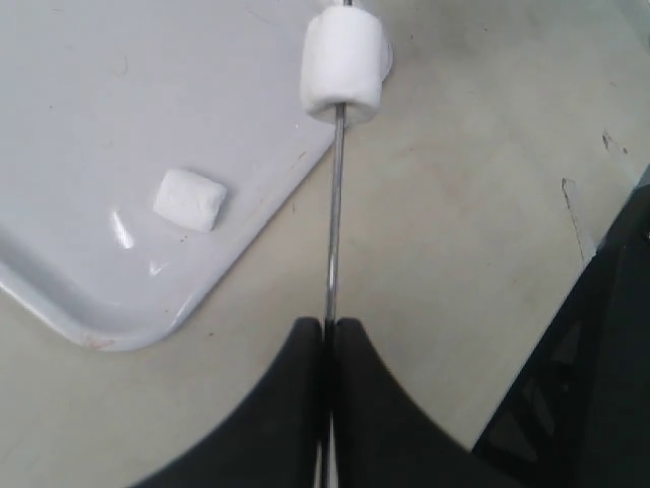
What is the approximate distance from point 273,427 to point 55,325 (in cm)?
13.7

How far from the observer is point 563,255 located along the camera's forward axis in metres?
0.369

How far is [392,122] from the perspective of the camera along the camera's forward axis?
0.317 metres

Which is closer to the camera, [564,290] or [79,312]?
[79,312]

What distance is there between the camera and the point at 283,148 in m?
0.263

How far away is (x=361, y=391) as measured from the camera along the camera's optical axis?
0.084 meters

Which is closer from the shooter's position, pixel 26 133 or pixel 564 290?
pixel 26 133

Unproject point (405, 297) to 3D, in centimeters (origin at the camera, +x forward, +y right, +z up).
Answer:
(27.9, 4.6, -4.2)

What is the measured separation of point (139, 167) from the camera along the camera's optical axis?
0.722 ft

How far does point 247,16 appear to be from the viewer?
0.279 metres

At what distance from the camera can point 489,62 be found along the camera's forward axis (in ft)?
1.303

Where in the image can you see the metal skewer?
(332,234)

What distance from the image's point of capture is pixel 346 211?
27.5 cm

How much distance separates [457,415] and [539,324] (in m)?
0.098

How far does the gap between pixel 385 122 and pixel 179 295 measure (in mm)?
172

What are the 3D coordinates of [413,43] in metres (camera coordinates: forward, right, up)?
(0.354, 0.064, 0.125)

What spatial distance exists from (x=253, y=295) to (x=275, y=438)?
0.163m

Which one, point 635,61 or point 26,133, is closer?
point 26,133
